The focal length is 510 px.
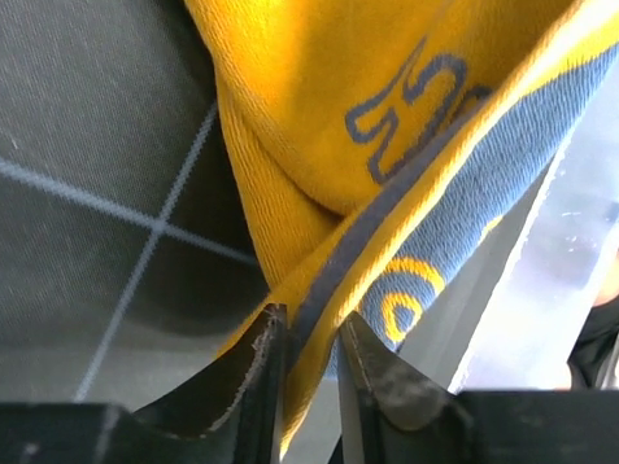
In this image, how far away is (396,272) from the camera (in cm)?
15.4

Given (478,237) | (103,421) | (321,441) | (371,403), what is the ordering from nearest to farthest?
(103,421) < (371,403) < (478,237) < (321,441)

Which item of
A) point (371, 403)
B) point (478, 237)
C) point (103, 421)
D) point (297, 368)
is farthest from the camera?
point (478, 237)

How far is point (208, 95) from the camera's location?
15.8cm

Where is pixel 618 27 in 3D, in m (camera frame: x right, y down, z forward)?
(0.082, -0.054, 0.134)

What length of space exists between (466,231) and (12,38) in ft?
0.419

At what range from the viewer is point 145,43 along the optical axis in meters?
0.139

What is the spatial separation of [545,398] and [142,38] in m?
0.135

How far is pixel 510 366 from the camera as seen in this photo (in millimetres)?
531

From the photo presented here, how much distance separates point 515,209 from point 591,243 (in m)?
0.304

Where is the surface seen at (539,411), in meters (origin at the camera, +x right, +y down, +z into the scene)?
(0.015, 0.012, 0.033)

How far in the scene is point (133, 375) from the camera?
17.1 cm

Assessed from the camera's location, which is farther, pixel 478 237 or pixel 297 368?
pixel 478 237

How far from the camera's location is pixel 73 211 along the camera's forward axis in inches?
5.45

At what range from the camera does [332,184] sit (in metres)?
0.164

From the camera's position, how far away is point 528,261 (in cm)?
44.9

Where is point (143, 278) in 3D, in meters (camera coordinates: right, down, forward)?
(-0.052, 0.015, 0.162)

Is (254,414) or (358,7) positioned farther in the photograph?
(358,7)

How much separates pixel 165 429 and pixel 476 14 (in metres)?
0.146

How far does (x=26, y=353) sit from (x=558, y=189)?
0.429m

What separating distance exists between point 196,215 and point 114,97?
46 mm

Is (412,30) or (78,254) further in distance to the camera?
(412,30)

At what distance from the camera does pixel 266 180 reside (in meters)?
0.163
